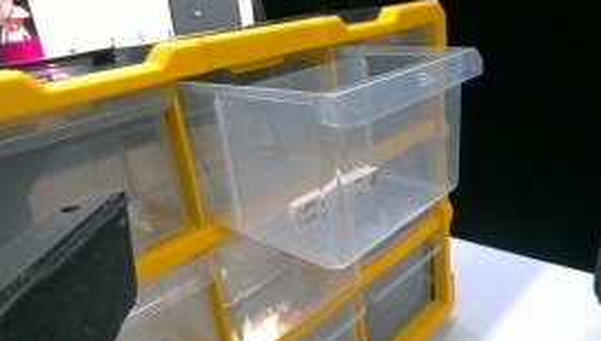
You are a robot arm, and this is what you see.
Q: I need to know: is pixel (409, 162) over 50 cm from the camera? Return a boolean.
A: False
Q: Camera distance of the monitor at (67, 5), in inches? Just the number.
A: 60.9
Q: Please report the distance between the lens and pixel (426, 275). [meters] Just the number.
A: 0.467
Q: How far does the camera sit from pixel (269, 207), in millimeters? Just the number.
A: 228
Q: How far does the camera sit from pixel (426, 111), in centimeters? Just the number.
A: 24.4
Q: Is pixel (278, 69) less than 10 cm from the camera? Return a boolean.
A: False
